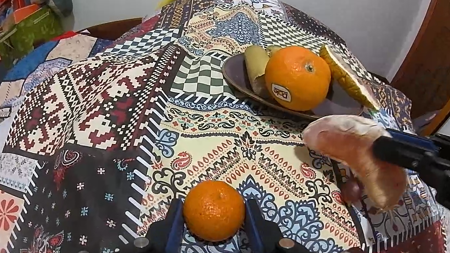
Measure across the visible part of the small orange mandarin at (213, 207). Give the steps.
Physical size ≈ 3.7 cm
Endpoints: (211, 242), (216, 180)
Size in pixels = √((216 − 211)² + (242 − 180)²) = 62 px
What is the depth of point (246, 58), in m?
0.242
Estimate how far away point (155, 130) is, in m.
0.159
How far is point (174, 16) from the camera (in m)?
0.419
